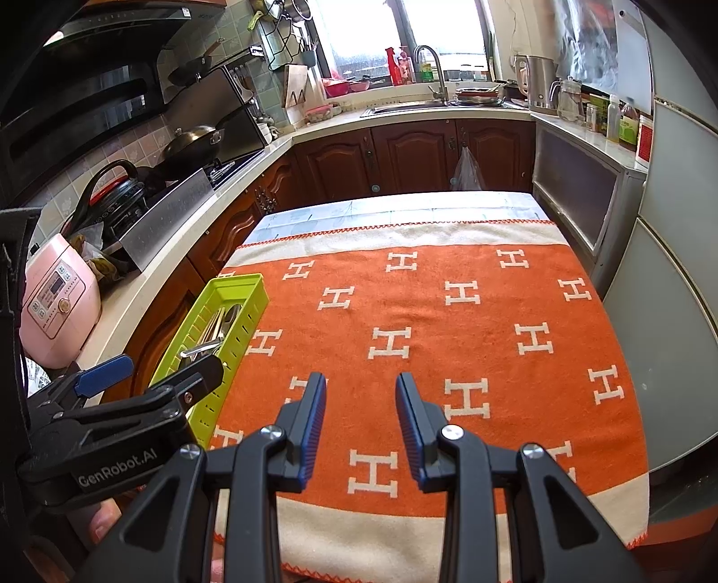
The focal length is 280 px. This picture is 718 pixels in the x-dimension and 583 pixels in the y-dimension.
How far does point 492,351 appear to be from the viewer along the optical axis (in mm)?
279

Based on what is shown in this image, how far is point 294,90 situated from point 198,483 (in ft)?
4.99

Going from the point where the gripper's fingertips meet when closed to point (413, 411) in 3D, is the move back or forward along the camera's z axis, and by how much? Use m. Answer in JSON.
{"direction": "back", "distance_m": 0.036}

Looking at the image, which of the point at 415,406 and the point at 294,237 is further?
the point at 294,237

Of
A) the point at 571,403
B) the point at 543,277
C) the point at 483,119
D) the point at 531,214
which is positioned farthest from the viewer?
the point at 483,119

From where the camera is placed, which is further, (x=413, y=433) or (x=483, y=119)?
(x=483, y=119)

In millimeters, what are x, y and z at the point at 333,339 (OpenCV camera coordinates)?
(-33, 38, 341)

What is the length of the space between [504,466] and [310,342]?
0.986ft

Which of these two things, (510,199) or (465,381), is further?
(510,199)

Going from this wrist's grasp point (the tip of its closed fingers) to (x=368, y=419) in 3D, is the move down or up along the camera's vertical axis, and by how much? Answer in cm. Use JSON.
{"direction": "down", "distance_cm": 7.5}

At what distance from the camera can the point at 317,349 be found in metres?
0.34

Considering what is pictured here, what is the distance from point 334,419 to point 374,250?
0.922 feet

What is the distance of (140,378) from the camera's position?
1.281 feet

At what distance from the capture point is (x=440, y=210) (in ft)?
1.65

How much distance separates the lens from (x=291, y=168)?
106.4 cm

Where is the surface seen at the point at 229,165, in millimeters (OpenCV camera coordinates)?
(-508, -559, 872)

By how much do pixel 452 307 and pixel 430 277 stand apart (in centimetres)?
6.3

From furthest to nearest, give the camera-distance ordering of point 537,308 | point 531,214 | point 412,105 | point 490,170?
1. point 412,105
2. point 490,170
3. point 531,214
4. point 537,308

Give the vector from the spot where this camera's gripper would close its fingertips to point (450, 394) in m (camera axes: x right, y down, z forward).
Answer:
(0.090, 0.050, 0.129)

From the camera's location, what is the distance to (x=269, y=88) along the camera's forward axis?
3.157 feet

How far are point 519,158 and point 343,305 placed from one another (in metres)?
1.16

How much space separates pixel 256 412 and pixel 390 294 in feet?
0.76

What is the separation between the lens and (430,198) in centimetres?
54.5

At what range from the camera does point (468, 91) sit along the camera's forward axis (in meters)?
0.93

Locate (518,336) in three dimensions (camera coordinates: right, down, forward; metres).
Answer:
(0.185, 0.032, 0.282)

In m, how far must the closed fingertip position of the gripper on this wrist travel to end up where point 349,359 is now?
0.19

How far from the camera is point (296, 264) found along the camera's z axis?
1.544 feet
